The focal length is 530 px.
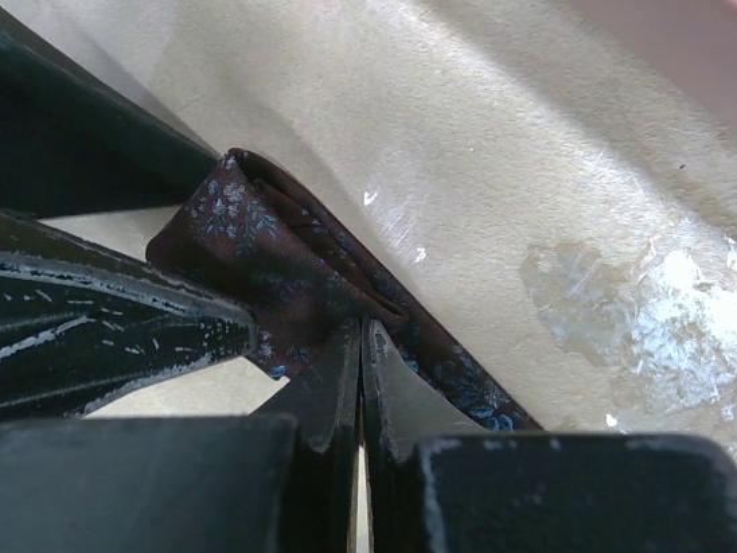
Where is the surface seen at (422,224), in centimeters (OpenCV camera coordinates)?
(1.6, -1.5, 15.3)

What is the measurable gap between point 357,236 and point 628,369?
0.278 ft

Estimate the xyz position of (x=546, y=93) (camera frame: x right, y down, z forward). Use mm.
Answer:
(46, -47, 136)

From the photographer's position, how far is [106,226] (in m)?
0.186

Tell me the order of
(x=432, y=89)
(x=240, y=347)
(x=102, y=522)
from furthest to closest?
(x=432, y=89) > (x=240, y=347) > (x=102, y=522)

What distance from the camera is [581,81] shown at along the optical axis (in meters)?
0.133

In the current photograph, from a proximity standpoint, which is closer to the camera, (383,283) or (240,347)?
(240,347)

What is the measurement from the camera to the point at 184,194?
6.30 inches

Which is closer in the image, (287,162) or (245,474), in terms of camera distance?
(245,474)

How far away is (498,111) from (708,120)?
0.050 meters

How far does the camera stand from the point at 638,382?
0.474 ft

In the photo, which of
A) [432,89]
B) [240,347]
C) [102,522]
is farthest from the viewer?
[432,89]

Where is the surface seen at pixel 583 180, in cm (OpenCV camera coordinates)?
(5.6, -2.5, 13.8)

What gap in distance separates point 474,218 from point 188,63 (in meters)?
0.101

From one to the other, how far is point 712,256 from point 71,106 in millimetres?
167

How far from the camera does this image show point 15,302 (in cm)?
9.1

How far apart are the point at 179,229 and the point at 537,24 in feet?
0.350

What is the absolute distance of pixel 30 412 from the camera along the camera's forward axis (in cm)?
10.5

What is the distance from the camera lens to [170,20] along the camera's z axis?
16.2 centimetres

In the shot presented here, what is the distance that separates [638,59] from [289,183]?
94 mm

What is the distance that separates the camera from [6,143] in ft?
0.438

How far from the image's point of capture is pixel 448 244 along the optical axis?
0.498ft

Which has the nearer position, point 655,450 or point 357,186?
point 655,450
